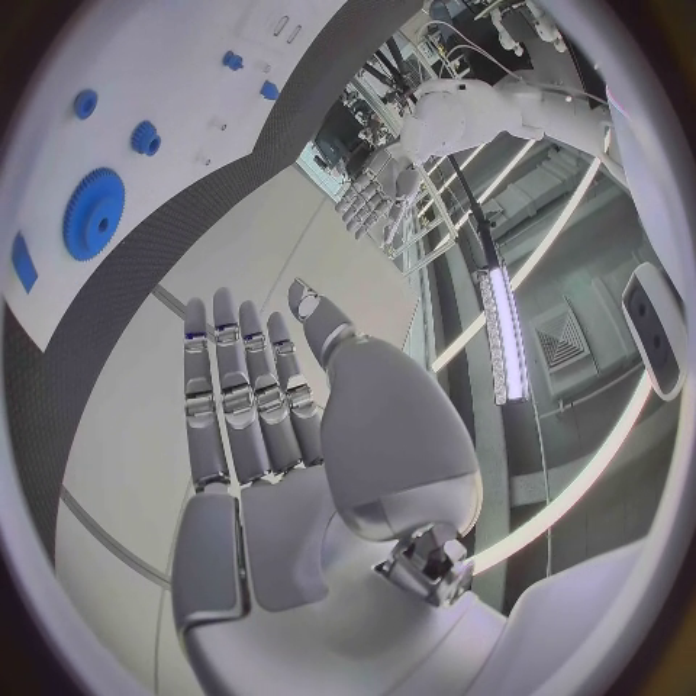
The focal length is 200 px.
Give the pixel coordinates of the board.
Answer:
(173, 89)

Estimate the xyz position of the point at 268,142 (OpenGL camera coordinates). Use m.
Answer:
(-0.161, 0.363, -0.324)

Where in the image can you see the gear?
(94, 210)

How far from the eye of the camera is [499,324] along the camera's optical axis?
0.52 meters

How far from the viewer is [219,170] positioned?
0.24 metres

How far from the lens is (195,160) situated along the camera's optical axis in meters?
0.16

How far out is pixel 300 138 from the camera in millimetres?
467

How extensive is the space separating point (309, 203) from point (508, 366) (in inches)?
52.76

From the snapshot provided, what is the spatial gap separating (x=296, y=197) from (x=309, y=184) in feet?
0.48

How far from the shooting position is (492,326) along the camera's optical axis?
541 mm

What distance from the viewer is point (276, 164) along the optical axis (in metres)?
0.47

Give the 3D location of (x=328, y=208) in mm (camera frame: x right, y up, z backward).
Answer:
(-101, 830, -1311)

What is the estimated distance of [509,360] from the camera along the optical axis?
0.48m

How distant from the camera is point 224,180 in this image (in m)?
0.27
